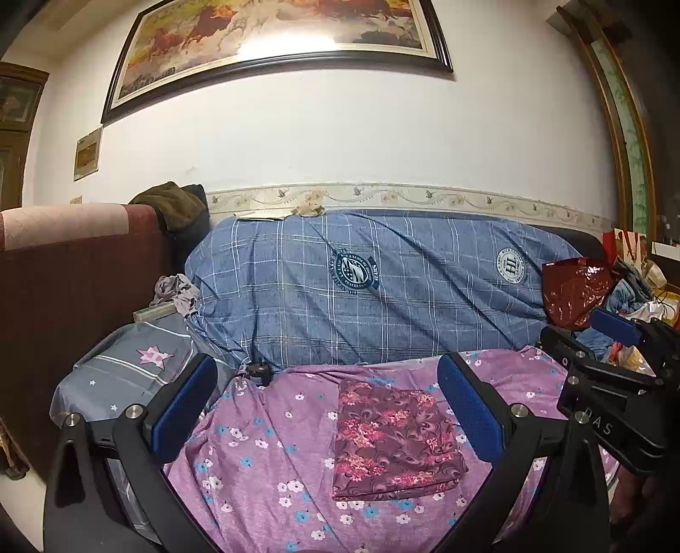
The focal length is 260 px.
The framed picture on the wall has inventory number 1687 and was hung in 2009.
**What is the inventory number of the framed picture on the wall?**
Inventory number 1687

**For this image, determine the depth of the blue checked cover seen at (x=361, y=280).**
Looks like 733 mm.

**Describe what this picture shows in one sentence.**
A black gripper with two fingers reaches towards a sofa draped in patterned covers, with a folded floral cloth on the seat and a large framed picture on the wall above.

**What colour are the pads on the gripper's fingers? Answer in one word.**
Blue

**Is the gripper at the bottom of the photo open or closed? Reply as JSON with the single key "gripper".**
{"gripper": "open"}

